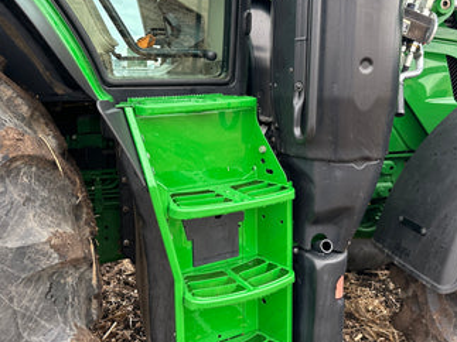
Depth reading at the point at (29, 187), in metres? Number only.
1.70
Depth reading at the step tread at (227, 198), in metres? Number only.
1.88
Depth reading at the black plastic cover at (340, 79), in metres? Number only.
1.86
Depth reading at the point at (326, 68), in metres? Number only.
1.86
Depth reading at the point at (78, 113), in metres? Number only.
2.44
